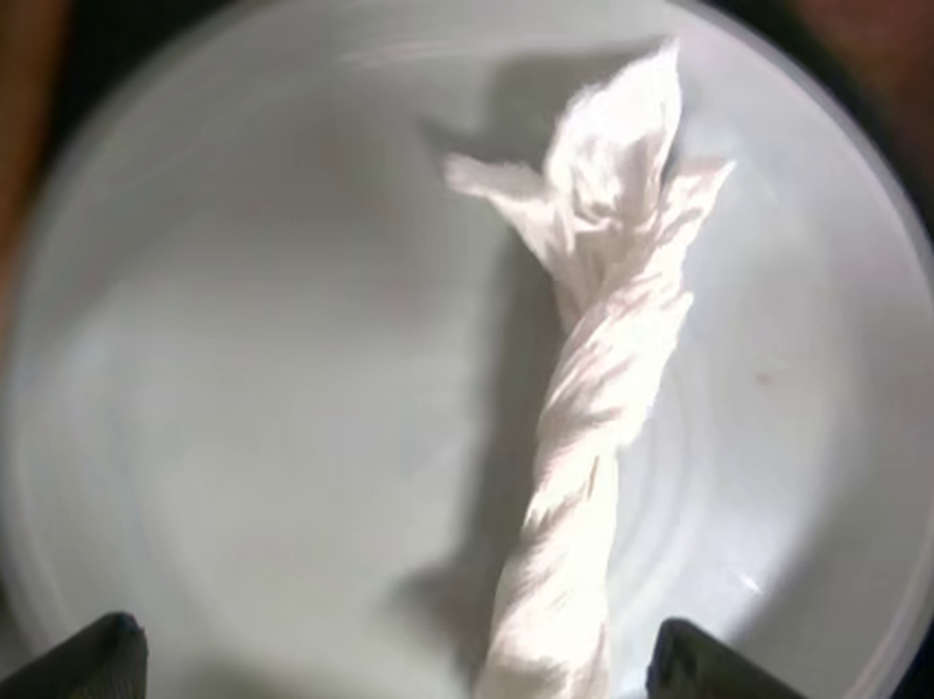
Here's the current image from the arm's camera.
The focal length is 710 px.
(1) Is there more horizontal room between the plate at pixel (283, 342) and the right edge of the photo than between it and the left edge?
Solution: Yes.
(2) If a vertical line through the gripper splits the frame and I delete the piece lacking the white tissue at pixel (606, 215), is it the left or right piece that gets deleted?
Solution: Left.
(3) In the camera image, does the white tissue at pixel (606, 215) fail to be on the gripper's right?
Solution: No.
